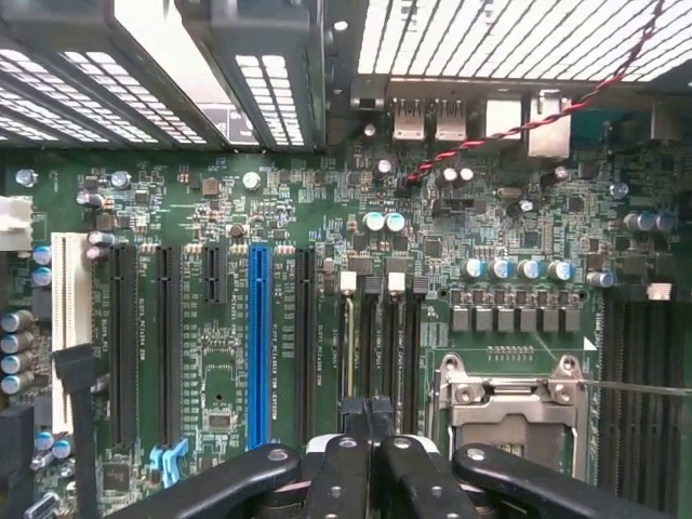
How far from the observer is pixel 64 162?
19.0 cm

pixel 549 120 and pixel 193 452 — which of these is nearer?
pixel 549 120

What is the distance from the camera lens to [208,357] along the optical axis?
0.195m

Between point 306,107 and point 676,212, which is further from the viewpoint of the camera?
point 676,212

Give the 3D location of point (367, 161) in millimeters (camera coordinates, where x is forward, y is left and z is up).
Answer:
(195, -10, 47)

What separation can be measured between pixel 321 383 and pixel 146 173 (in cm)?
12.5

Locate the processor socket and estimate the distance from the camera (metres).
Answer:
(508, 416), 0.197 metres

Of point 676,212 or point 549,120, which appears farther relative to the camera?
point 676,212

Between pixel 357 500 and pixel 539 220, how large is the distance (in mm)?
161

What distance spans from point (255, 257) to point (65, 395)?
10.1 centimetres

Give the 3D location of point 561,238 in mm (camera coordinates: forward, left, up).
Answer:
(199, -102, 12)

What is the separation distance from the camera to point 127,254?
0.185 metres

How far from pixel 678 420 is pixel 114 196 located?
0.935 ft

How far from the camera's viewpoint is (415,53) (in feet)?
0.465

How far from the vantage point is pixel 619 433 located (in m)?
0.201

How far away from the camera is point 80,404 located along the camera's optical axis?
177mm

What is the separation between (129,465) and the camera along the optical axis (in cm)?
19.6

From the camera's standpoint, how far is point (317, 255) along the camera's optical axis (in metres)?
0.195
